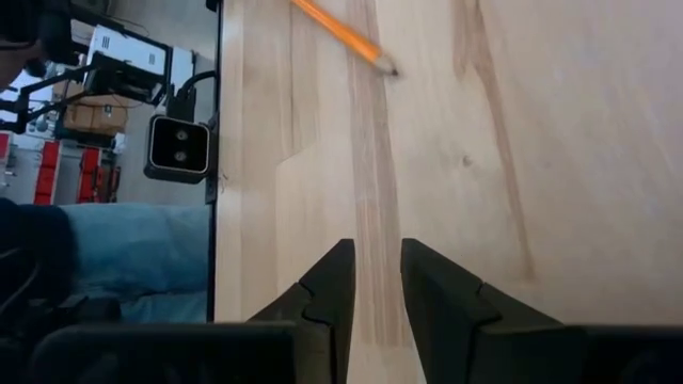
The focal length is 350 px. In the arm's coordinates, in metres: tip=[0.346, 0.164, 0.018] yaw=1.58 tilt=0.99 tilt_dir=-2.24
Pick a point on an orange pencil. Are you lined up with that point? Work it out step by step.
Orange pencil: at (345, 33)
Where the gripper would land if lowered straight down: (433, 254)
Gap right in the picture: about -0.039 m
Gap up in the picture: about 0.109 m
Picture right, in the arm's axes = (cos(yaw), sin(yaw)) = (cos(1.58), sin(1.58)) = (-0.009, 1.000)
Picture up, in the arm's axes = (-sin(yaw), cos(yaw)) = (-1.000, -0.009)
Move = gap right * picture right + gap up * picture up = -0.039 * (-0.009, 1.000) + 0.109 * (-1.000, -0.009) = (-0.109, -0.040) m
New position = tip + move = (0.346, 0.164) + (-0.109, -0.040) = (0.237, 0.124) m
Length of the move = sqrt((-0.109)^2 + (-0.040)^2) = 0.116 m
Lined up (within 0.02 m)? 0.116 >= 0.02, so no
